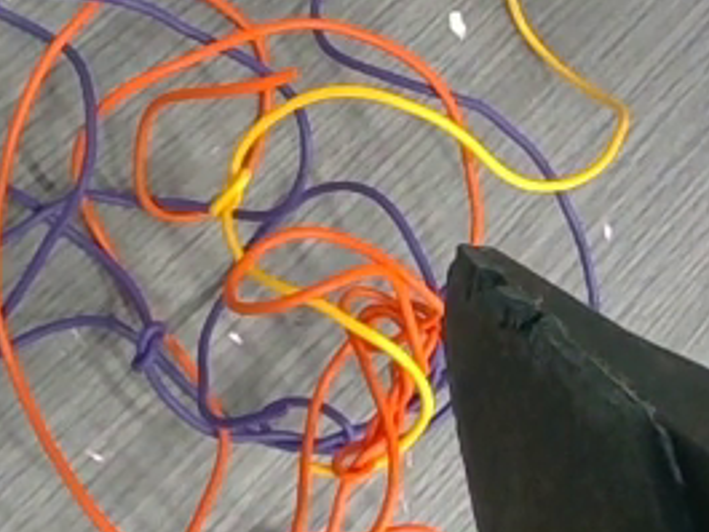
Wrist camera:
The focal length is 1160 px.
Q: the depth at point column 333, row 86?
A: It's 0.22 meters away.
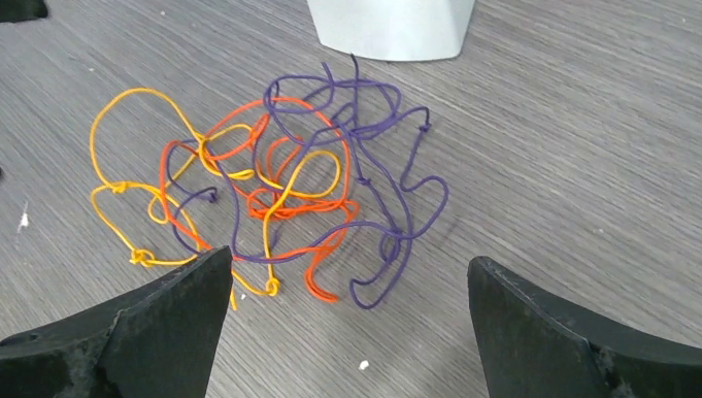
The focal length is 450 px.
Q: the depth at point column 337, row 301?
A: It's 0.24 meters away.
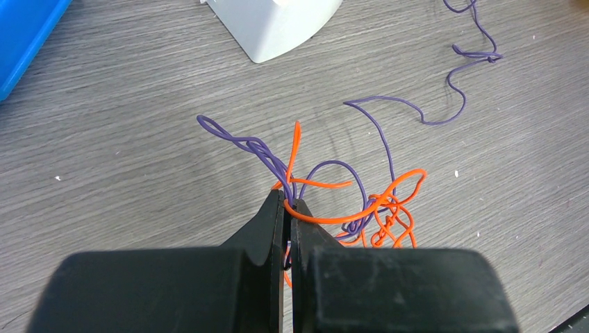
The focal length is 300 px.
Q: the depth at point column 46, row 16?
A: It's 0.16 meters away.
